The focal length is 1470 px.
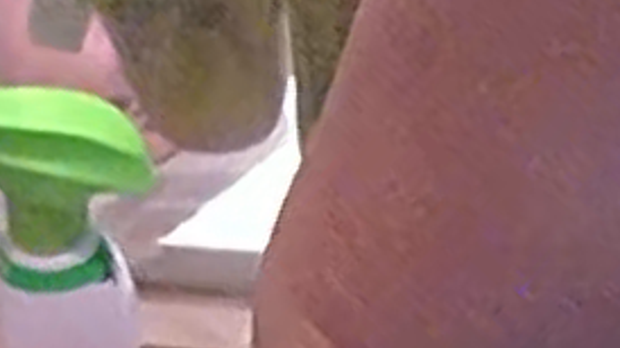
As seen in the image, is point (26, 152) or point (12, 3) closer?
point (26, 152)

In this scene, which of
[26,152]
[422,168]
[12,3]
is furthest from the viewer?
[12,3]

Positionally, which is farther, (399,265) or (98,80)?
(98,80)

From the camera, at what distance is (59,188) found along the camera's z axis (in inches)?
21.64

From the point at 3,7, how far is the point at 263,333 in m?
0.428

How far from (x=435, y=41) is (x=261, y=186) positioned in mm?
572

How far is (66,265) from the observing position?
1.847ft

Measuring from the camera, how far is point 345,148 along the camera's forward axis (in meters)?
0.298

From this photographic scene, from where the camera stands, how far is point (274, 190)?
83.9cm

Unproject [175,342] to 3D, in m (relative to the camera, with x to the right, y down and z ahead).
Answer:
(-0.063, 0.079, 0.686)

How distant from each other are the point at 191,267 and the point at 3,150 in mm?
231

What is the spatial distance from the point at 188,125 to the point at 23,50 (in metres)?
0.108

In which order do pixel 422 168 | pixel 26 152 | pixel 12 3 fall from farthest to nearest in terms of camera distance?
pixel 12 3 → pixel 26 152 → pixel 422 168

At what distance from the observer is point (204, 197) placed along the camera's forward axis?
2.675ft

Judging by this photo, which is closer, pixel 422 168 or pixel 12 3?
pixel 422 168

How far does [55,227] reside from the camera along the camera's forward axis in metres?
0.557

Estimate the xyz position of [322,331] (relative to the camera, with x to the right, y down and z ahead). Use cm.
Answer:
(0.3, 3.2, 30.0)

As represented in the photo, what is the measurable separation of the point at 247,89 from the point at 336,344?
1.219 ft

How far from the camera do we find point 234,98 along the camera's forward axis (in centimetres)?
66.4

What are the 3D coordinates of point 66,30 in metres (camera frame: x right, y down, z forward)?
(-0.106, -0.062, 0.637)

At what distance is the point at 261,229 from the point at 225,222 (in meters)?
0.022

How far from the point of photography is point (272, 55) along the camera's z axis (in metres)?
0.649

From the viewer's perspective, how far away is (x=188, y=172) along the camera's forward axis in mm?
812
